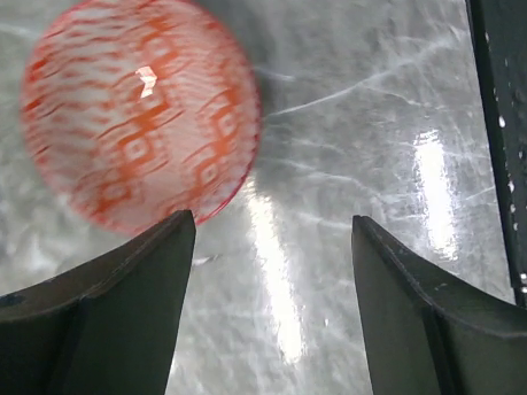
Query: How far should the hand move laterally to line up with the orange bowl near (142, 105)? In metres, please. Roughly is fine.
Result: 0.07 metres left
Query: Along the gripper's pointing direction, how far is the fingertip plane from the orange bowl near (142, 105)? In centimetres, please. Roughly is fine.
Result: 8 centimetres
